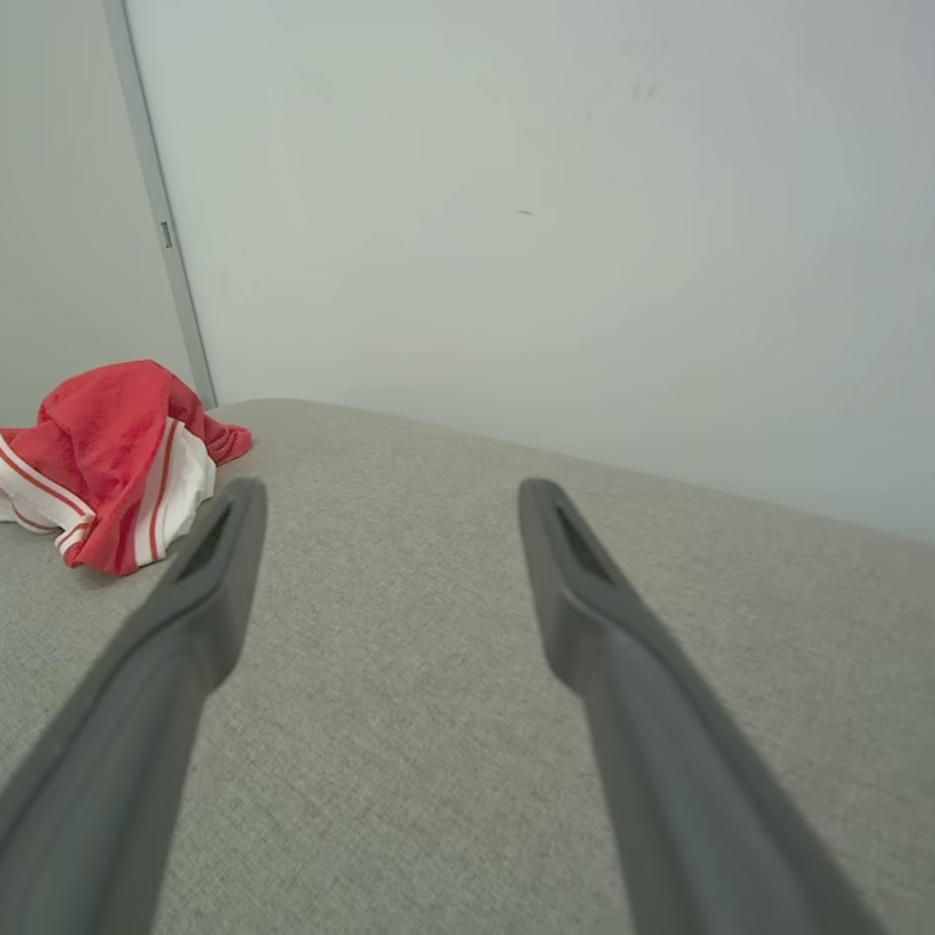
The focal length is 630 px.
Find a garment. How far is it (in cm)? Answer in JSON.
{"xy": [99, 461], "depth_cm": 40.5}
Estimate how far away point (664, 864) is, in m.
0.06
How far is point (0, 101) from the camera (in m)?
0.74
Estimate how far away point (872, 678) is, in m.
0.25
